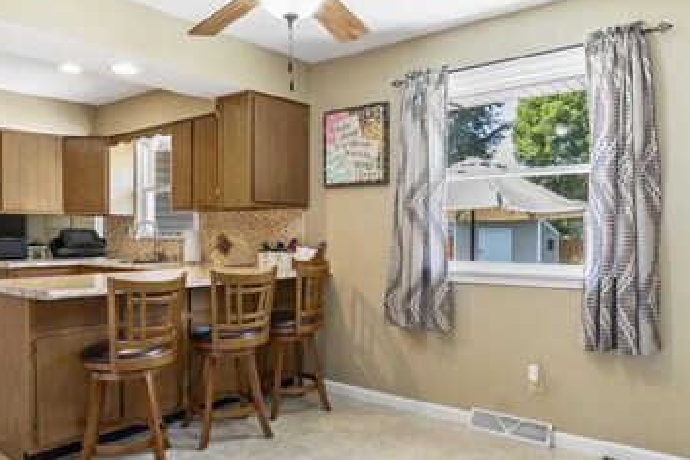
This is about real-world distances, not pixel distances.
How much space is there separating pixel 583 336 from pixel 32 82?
4.67 m

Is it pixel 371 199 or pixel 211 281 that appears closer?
pixel 211 281

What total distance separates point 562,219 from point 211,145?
273 centimetres

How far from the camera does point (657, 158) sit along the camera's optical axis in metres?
2.89

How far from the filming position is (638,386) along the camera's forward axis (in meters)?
2.96

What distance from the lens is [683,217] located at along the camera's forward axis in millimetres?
2854

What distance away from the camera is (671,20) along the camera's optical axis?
2.89 m

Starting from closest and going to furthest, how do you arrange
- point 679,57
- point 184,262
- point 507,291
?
point 679,57 < point 507,291 < point 184,262

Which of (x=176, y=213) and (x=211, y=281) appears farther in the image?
(x=176, y=213)

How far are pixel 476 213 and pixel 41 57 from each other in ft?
9.16

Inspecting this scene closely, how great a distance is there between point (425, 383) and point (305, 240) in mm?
1395

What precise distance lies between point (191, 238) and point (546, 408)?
3183 millimetres

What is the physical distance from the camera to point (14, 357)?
105 inches

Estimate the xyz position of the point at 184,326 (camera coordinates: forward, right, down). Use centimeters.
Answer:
(332, -99, 59)

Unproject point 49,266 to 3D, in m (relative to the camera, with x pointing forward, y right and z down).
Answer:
(5.02, -2.78, 0.34)

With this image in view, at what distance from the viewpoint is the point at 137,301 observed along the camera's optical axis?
8.88 feet

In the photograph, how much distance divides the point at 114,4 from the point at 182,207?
2.07 meters

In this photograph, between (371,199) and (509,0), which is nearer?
(509,0)

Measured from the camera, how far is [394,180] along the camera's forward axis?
384cm

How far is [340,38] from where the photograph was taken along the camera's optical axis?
8.89 feet

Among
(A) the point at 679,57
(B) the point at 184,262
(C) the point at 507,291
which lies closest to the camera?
(A) the point at 679,57

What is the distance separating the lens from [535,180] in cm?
344

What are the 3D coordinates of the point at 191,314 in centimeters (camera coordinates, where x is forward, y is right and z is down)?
(338, -96, 53)
